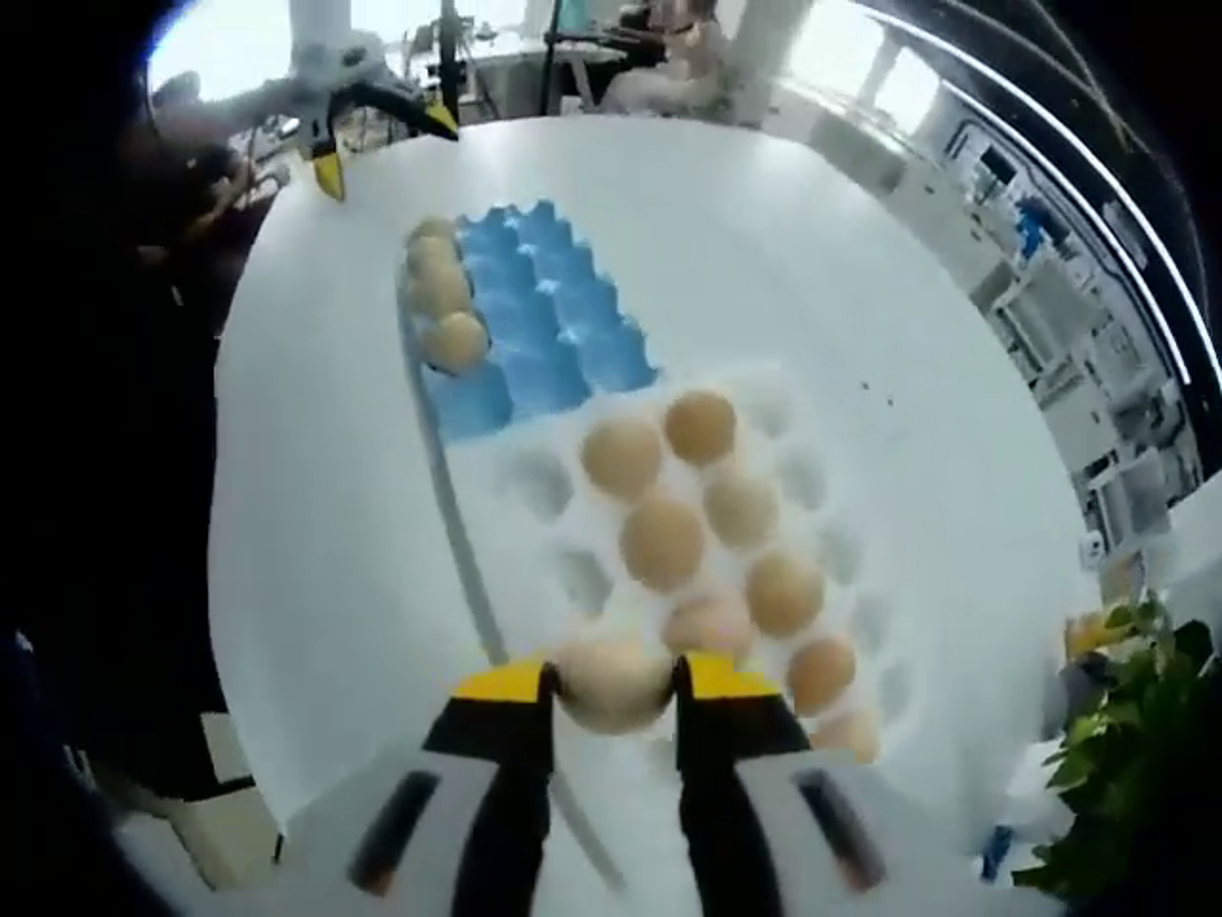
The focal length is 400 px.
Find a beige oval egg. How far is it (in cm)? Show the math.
Pixel: (663, 533)
Edges: (642, 583), (682, 503)
Size in pixels = sqrt((682 - 642)^2 + (583 - 503)^2) = 89 px
Physical size: about 4.4 cm
Depth = focal length * physical size / size in pixels = 400 * 4.4 / 89 = 19.8 cm
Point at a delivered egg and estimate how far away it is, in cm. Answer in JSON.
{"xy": [613, 682], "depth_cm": 9.5}
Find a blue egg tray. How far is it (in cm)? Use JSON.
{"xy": [566, 344], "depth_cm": 23.8}
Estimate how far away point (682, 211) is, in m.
0.39
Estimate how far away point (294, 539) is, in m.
0.19
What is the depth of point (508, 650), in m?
0.17
